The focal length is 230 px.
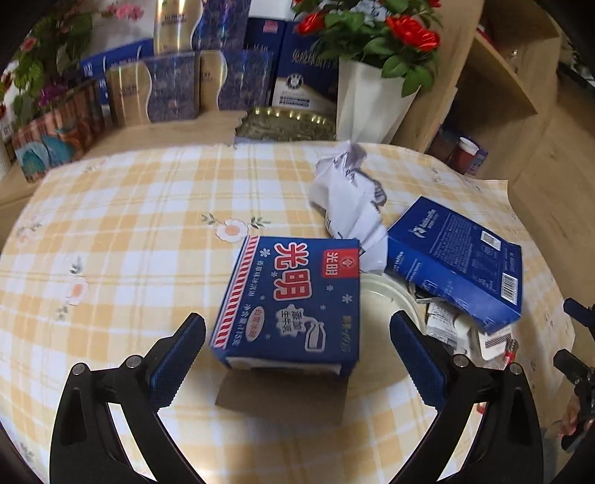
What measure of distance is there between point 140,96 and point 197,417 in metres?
0.58

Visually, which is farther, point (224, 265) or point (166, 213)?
point (166, 213)

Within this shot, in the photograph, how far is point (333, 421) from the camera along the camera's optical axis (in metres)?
0.12

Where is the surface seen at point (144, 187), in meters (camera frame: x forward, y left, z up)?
(0.225, 0.183, 0.073)

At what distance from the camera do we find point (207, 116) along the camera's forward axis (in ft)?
1.47

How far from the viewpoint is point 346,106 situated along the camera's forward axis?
38.1 cm

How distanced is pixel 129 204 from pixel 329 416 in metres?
0.28

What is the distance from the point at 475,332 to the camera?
16.2 cm

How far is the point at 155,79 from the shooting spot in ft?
1.05

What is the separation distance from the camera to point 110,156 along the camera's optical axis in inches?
10.00

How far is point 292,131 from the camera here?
17.45 inches

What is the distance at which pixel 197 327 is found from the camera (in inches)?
3.82

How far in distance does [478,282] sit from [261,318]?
0.17 meters

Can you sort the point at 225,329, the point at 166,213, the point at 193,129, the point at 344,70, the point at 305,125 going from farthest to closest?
the point at 305,125 > the point at 193,129 > the point at 344,70 > the point at 166,213 > the point at 225,329

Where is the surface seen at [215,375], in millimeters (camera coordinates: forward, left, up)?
(130, 54, -86)

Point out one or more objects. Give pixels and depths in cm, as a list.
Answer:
- checked table [111,260]: 16.0 cm
- small blue milk carton [293,301]: 12.3 cm

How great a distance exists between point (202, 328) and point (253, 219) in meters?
0.14

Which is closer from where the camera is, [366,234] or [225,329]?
[225,329]
